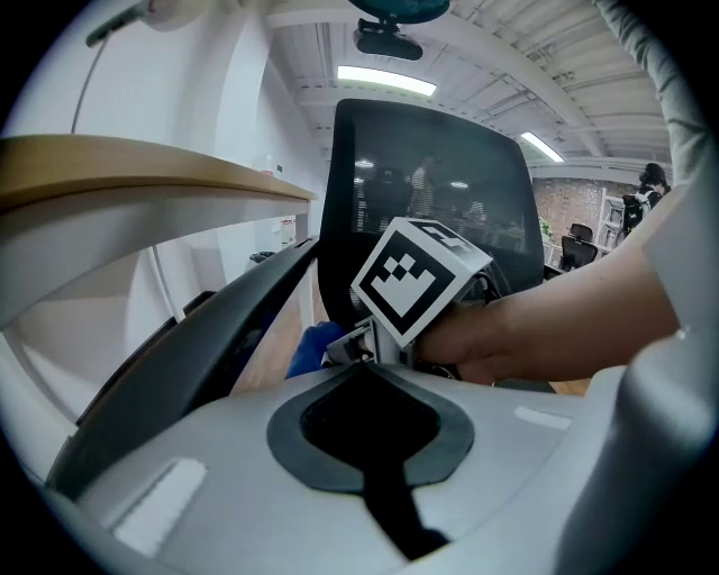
For the log: distance between the spot at pixel <457, 313> and the spot at pixel <237, 242>? (in centimetres) Digits only.
=> 156
Determine the distance from the spot at pixel <452, 199> to the spot at pixel <258, 283>. (in centimetres) Digits only.
=> 35
From the camera's viewpoint, is the spot at pixel <461, 330> closer in than the spot at pixel <226, 204>? Return a boolean.
=> True
Which one is more in the foreground, the spot at pixel <237, 242> or the spot at pixel <452, 199>?
=> spot at pixel <452, 199>
